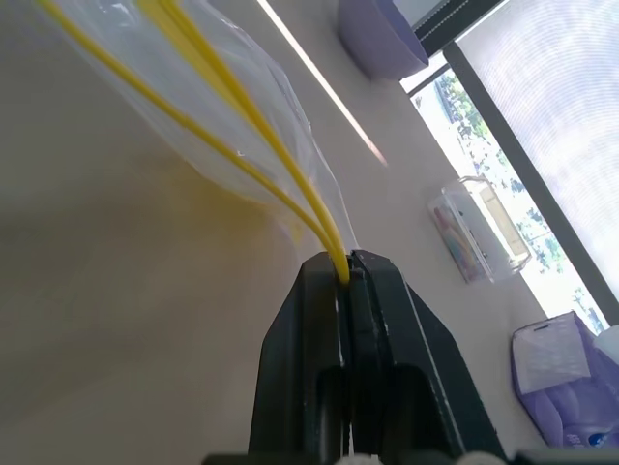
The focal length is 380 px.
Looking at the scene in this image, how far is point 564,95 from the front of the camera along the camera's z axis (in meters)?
0.67

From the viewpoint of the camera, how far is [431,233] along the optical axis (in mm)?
363

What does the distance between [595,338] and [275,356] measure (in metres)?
0.38

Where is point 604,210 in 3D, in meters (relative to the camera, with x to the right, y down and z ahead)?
(0.519, -0.036, 0.648)

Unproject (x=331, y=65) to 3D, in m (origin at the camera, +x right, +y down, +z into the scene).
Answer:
(0.027, -0.163, 0.374)

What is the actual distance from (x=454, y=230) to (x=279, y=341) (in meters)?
0.35

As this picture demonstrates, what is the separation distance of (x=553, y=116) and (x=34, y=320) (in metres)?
0.81

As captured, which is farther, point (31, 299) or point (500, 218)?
point (500, 218)

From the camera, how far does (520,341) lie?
1.227 feet

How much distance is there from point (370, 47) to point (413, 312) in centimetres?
40.9

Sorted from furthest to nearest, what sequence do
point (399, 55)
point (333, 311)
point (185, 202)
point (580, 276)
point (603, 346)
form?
point (580, 276)
point (399, 55)
point (603, 346)
point (185, 202)
point (333, 311)

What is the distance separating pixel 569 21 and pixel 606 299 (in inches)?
19.38

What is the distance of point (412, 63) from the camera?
40.5 cm

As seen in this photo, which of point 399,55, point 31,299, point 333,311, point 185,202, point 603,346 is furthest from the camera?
point 399,55

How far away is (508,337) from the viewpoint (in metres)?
0.38

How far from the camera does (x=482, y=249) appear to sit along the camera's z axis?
15.20 inches

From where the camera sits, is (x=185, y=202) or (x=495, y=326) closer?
(x=185, y=202)

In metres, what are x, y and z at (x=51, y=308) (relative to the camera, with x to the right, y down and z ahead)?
(-0.068, 0.021, 0.102)

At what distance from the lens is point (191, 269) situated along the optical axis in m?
0.14

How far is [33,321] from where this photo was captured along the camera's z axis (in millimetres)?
98

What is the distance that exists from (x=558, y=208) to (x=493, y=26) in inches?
14.38

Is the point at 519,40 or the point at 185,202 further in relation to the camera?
the point at 519,40

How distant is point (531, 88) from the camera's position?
0.70m
